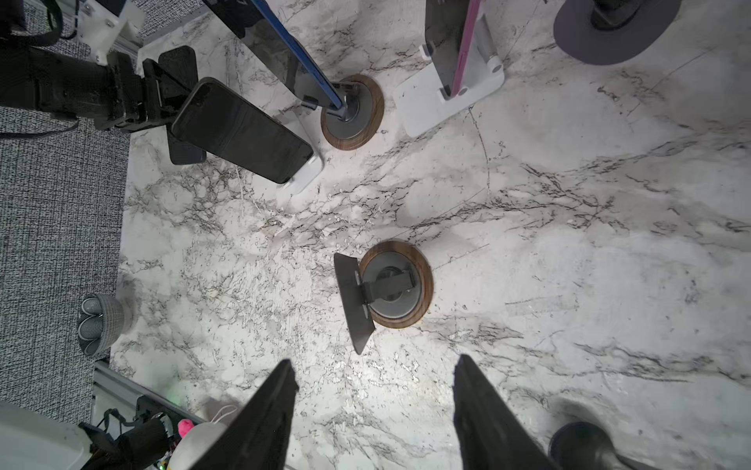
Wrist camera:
<question>If the photo were rotated a quarter turn clockwise, would the phone at (220, 123) end up nearer the bottom or top?</question>
<answer>top</answer>
<question>Which of left or right would make the claim 'the phone at (220, 123) isn't on the gripper's ___' a lie, judging by the camera view?</question>
<answer>left</answer>
